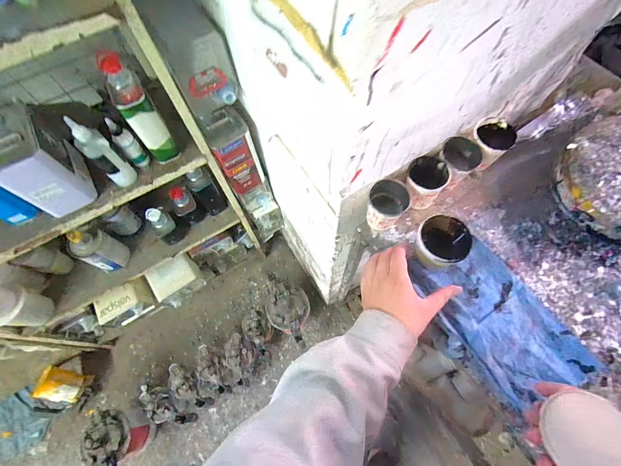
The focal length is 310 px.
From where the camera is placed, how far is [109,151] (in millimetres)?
584

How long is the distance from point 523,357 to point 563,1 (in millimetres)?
469

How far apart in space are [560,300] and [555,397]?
0.264 metres

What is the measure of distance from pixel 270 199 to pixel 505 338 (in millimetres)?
783

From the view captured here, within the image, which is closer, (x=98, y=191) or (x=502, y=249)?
(x=502, y=249)

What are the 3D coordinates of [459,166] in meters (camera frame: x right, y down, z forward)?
(0.276, -0.123, 0.573)

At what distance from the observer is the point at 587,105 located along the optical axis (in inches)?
24.66

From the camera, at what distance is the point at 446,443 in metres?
1.146

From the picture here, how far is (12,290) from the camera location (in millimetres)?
701

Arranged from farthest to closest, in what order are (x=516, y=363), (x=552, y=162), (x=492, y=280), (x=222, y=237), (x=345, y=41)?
1. (x=222, y=237)
2. (x=552, y=162)
3. (x=492, y=280)
4. (x=516, y=363)
5. (x=345, y=41)

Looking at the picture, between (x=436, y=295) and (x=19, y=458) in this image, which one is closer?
(x=436, y=295)

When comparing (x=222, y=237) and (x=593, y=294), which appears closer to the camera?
(x=593, y=294)

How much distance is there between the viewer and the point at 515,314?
0.485m

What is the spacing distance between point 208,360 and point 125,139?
78.4cm

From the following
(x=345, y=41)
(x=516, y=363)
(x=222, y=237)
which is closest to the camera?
(x=345, y=41)

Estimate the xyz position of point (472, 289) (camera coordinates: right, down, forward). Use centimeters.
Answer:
(26.6, 9.4, 50.8)

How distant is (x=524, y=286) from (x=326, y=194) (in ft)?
1.185

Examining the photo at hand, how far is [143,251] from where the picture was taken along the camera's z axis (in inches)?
36.90

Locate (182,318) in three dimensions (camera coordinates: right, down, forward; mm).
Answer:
(-520, 345, 1251)

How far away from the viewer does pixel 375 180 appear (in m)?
0.513

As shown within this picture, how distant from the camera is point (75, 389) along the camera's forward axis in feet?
3.370

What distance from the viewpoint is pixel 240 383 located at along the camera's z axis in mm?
1149

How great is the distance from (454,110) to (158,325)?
1235mm
